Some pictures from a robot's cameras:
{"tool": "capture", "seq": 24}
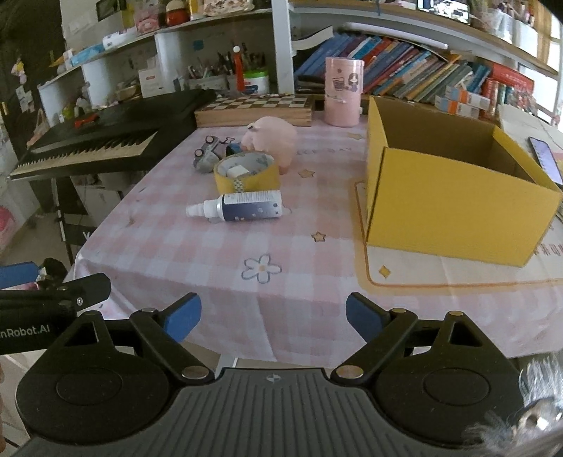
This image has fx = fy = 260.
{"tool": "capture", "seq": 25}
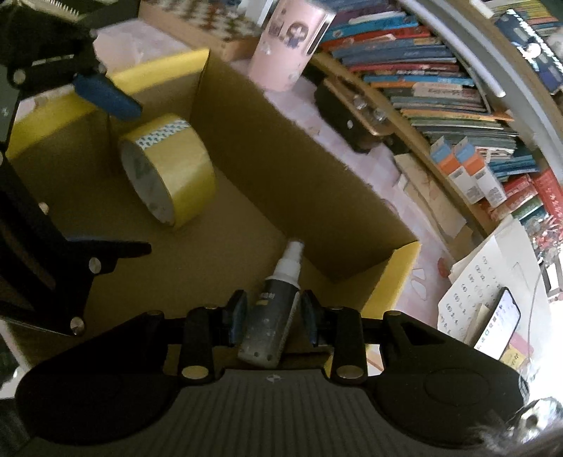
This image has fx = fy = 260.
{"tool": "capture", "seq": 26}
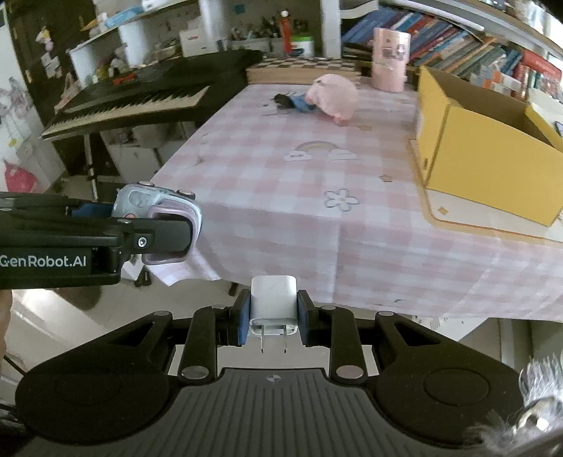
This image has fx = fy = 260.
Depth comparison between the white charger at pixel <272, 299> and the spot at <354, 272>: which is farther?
The spot at <354, 272> is more distant.

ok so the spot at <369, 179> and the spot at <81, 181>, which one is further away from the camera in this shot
The more distant is the spot at <81, 181>.

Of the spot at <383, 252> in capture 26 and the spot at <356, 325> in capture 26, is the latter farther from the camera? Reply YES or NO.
NO.

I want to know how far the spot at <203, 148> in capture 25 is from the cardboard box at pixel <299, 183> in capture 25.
Best guess: 0.08 m.

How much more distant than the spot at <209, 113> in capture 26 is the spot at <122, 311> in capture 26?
By about 0.51 m.

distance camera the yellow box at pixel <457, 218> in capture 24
Close to 0.22 m.

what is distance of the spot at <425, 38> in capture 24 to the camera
Roughly 0.49 m.

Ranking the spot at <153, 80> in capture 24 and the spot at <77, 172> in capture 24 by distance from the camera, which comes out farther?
Looks like the spot at <153, 80> in capture 24.

